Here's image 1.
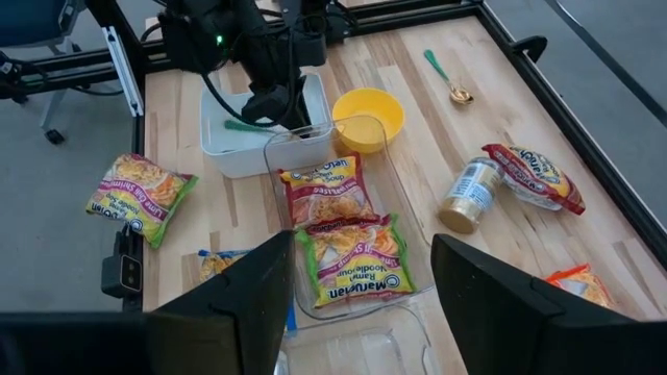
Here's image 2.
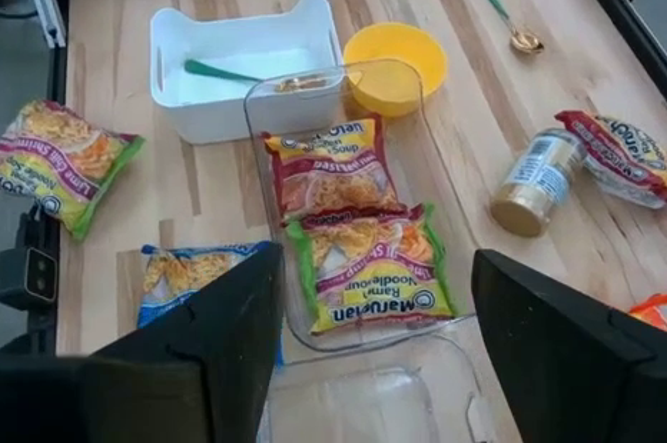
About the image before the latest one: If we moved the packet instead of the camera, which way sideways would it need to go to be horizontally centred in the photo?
Left.
